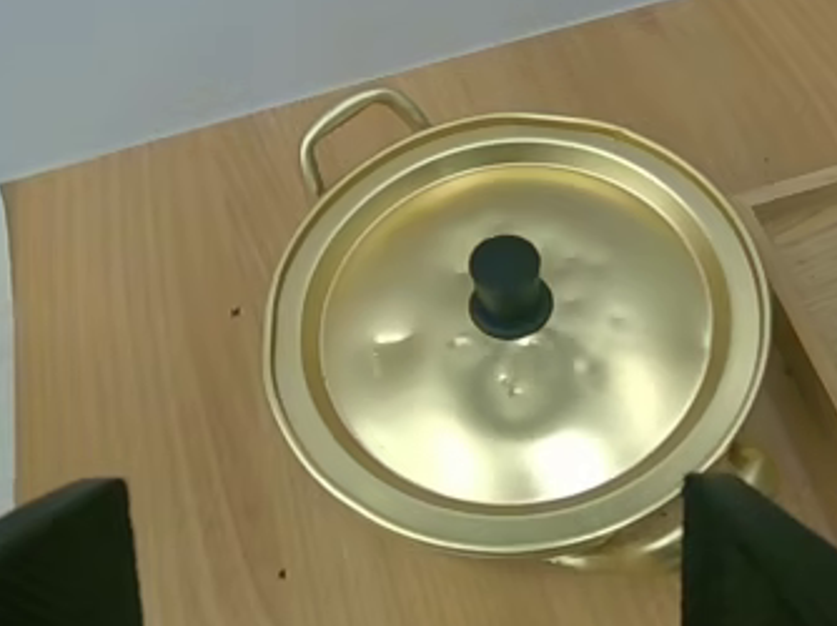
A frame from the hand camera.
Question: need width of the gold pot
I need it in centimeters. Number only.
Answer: 16.7

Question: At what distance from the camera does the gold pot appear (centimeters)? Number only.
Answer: 31.3

